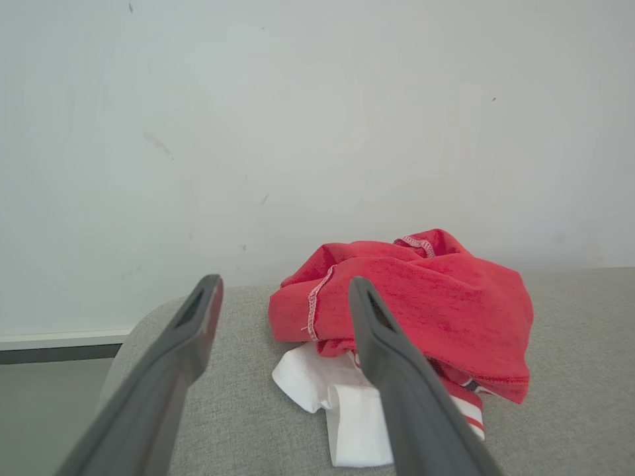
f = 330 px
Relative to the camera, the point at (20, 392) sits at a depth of 52.9 cm.
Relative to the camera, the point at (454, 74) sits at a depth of 51.6 cm.
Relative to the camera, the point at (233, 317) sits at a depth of 31.2 cm.
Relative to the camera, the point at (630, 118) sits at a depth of 62.7 cm.
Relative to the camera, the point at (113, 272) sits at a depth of 52.6 cm.
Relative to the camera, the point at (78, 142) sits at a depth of 42.9 cm.
